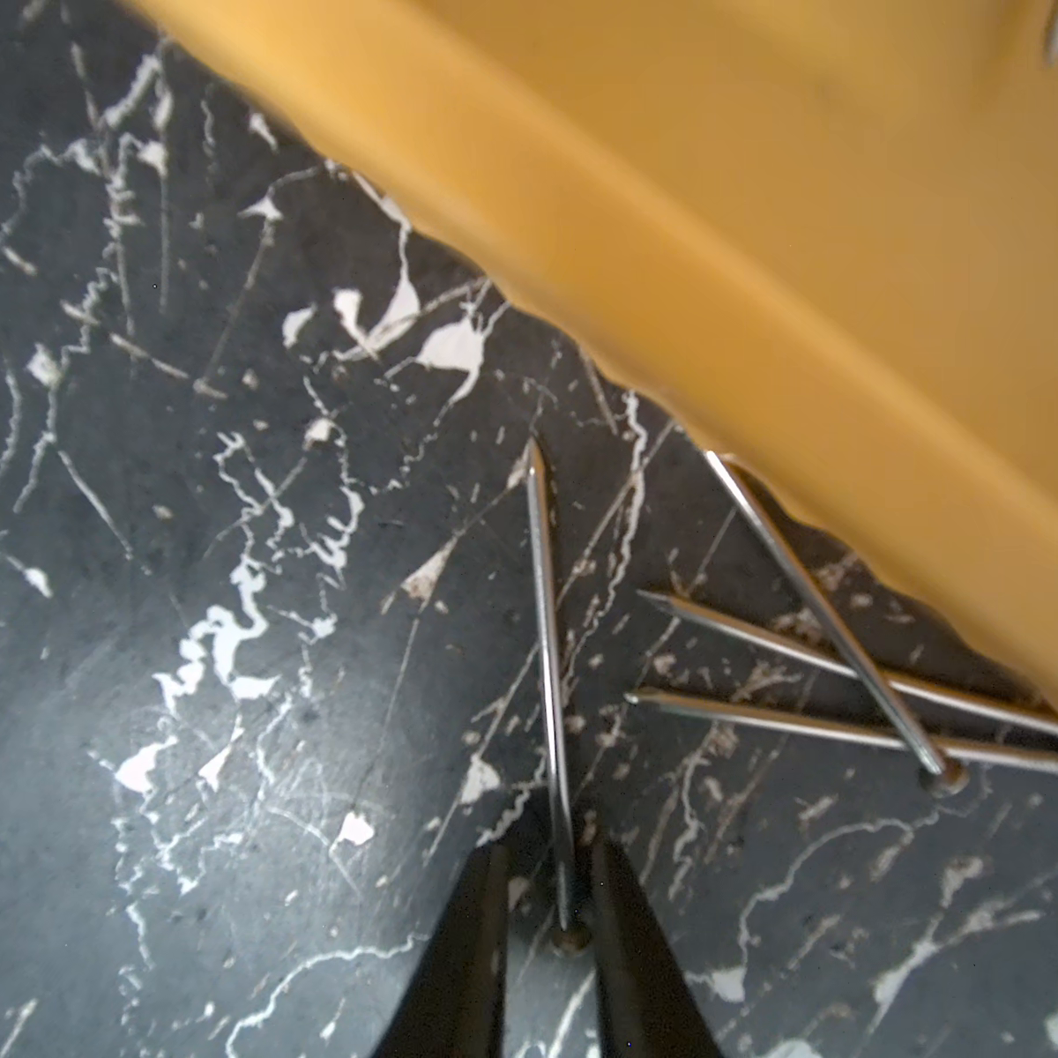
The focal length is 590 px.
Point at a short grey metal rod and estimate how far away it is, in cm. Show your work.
Location: (948, 777)
Edge pixels: (705, 454), (956, 787)
Span in pixels = √((956 - 705)² + (787 - 454)²) = 417 px
Real span ≈ 6.2 cm
Distance = focal length × real span / span in pixels = 590 × 6.2 / 417 = 8.8 cm
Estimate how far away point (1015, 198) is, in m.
0.087
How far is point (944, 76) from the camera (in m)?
0.085
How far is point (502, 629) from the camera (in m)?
0.096
